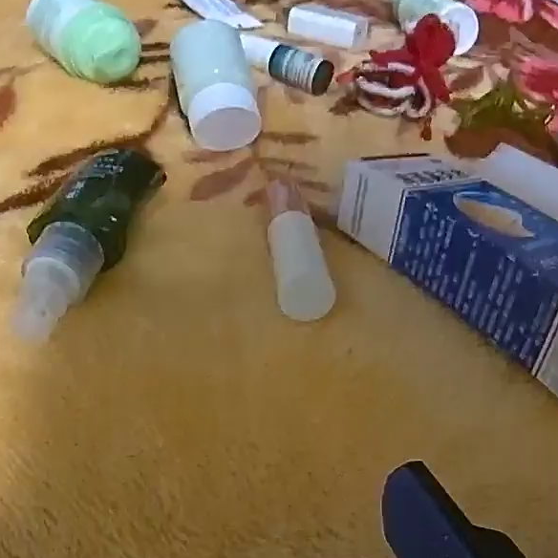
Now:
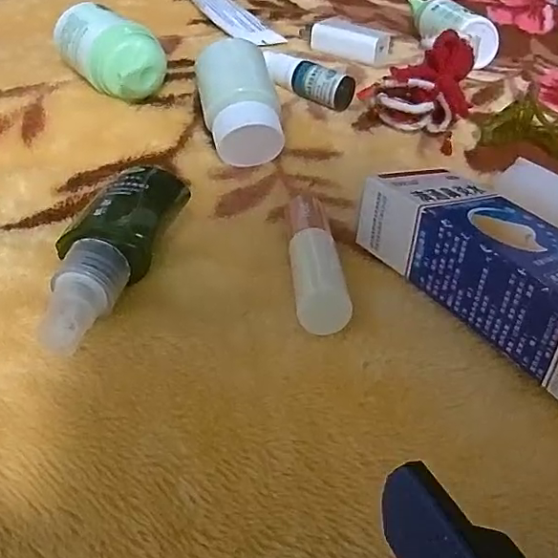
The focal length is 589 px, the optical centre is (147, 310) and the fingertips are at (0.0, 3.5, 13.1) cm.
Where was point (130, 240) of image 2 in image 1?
[104, 224]
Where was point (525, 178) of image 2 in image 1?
[507, 163]
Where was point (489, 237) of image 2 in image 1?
[475, 221]
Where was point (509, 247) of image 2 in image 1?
[496, 232]
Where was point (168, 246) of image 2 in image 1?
[143, 230]
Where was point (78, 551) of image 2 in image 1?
[53, 551]
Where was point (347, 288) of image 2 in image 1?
[329, 273]
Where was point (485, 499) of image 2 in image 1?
[473, 490]
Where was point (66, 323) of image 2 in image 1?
[37, 310]
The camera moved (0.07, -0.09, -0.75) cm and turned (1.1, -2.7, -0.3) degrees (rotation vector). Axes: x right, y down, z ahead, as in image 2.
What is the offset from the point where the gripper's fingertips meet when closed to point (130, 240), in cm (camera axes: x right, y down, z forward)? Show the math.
Same point in image 1: (104, 224)
Lens distortion: small
With the camera's turn undone = (104, 224) rotated by (-1.1, 2.7, 0.3) degrees = (132, 236)
Parallax in y = 236 - 240 = -4 px, too small to triangulate
Estimated depth ≈ 20.1 cm
Right of the camera = (x - centre x) · depth / focal length = (130 - 147) · 20.1 / 589 = -0.6 cm
Down from the camera = (y - centre y) · depth / focal length = (240 - 310) · 20.1 / 589 = -2.4 cm
Offset = (right, down, depth) - fingertips = (-0.6, -2.4, 20.1) - (0.0, 3.5, 13.1) = (-0.6, -5.9, 7.0) cm
Between the fingers? no
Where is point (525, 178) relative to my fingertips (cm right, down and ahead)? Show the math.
Same point in image 1: (507, 163)
Lens distortion: too large to triangulate
Estimated depth ≈ 24.7 cm
Right of the camera ≈ 19.0 cm
Down from the camera ≈ -6.7 cm
Offset = (right, down, depth) - fingertips = (19.0, -6.7, 24.7) - (0.0, 3.5, 13.1) = (19.0, -10.2, 11.6) cm
Between the fingers? no
